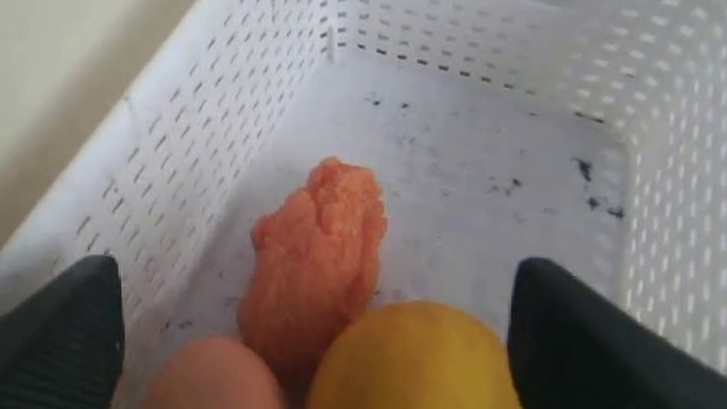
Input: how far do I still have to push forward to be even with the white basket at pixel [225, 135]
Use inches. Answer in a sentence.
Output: That'd be 3.4 inches.
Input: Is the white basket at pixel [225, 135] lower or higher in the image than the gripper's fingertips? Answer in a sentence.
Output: The white basket at pixel [225, 135] is higher in the image.
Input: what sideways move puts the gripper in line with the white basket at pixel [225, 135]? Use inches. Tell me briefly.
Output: Best guess: 1.1 inches left.
